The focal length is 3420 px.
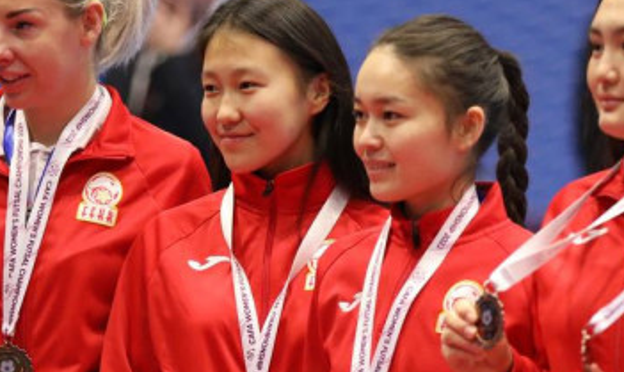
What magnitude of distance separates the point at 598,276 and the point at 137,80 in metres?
6.08

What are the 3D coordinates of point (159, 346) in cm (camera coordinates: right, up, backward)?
(-28, -29, -617)

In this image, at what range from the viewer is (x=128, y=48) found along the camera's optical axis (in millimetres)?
6841

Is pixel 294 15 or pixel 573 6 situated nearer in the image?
pixel 294 15

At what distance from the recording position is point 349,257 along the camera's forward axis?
20.1ft

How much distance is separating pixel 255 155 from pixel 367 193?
0.33 m

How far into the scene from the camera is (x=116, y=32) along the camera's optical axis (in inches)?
267

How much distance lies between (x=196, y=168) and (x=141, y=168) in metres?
0.21

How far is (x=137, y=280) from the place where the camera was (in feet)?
20.5

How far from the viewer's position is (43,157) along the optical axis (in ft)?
21.4

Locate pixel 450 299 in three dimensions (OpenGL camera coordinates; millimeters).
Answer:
(238, -195, -5870)

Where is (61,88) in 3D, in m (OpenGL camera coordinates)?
(-0.47, 0.18, -6.46)

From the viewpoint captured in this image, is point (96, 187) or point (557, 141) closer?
point (96, 187)

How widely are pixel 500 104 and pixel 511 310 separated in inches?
22.6

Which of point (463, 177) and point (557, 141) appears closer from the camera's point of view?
point (463, 177)

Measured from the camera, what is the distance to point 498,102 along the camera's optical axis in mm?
6259

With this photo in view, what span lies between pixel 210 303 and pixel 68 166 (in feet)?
1.61

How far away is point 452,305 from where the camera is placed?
583cm

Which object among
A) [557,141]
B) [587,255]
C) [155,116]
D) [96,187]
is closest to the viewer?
[587,255]

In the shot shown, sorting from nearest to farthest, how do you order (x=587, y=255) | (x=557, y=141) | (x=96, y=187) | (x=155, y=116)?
(x=587, y=255)
(x=96, y=187)
(x=155, y=116)
(x=557, y=141)

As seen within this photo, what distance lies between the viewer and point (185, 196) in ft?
22.0

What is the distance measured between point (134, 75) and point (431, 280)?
555 cm

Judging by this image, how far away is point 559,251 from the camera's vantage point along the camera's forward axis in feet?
18.3
